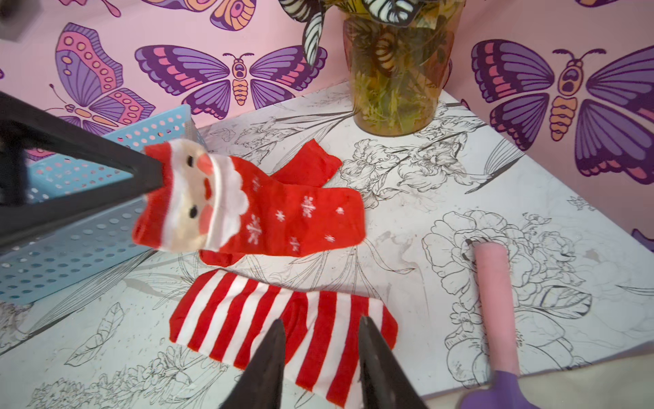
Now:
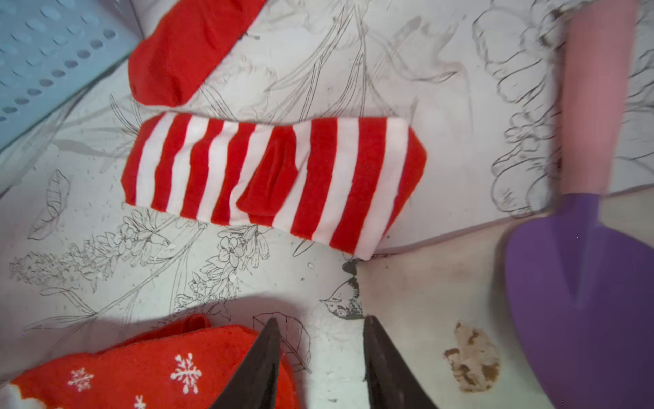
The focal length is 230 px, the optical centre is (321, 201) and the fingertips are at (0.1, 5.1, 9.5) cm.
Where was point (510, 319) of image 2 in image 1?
out of view
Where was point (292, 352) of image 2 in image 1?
out of view
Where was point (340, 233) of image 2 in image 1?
[334, 387]
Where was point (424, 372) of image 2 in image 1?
out of view
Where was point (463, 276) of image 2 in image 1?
out of view
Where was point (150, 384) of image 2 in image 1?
out of view
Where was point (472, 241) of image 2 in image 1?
[437, 405]
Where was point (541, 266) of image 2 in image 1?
out of view
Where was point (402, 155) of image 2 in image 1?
[379, 327]
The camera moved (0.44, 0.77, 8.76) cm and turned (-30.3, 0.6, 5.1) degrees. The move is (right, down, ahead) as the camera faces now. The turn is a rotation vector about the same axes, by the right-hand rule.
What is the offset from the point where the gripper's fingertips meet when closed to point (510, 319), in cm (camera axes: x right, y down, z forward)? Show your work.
Match in image 1: out of view, so can't triangulate
Estimated depth ~ 12.3 cm
Right of the camera ~ 10.2 cm
Down from the camera ~ 5.9 cm
Offset = (right, down, depth) - fingertips = (10.2, 5.9, 12.3) - (0.1, 5.1, 9.5) = (10.1, 0.8, 2.8) cm
If I closed now, would that point be between the fingertips? no
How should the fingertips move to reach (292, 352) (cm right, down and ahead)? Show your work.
Match in image 1: out of view, so can't triangulate
Estimated depth ~ 15.4 cm
Right of the camera ~ -1.9 cm
Down from the camera ~ 9.4 cm
Offset = (right, down, depth) - fingertips = (-1.9, 9.4, 15.4) - (0.1, 5.1, 9.5) = (-2.0, 4.3, 5.9) cm
If I closed now, would that point be between the fingertips? no
